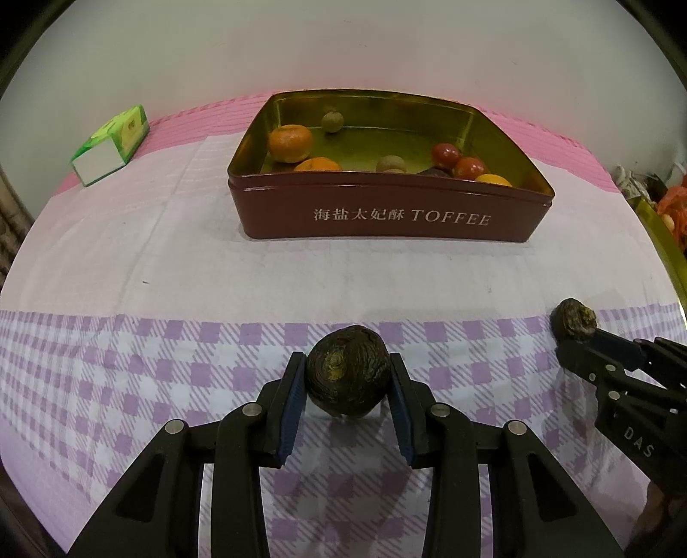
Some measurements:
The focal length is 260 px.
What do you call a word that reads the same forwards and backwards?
A palindrome
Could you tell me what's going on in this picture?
A black gripper holds a dark, wrinkled round object over a checkered tablecloth, with an open tin of fruit-like items behind it and another gripper at the right.
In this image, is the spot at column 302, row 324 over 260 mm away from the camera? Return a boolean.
False
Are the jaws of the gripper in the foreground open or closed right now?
Partly open, around a dark object
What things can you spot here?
Grippers, dark wrinkled round objects, a tin, orange, red and green fruit-like items, a green and white packet, a tablecloth
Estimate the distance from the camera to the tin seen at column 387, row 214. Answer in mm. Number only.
160
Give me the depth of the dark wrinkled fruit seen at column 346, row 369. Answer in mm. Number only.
100
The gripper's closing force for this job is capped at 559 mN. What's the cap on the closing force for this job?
The closing force is capped at 559 mN.
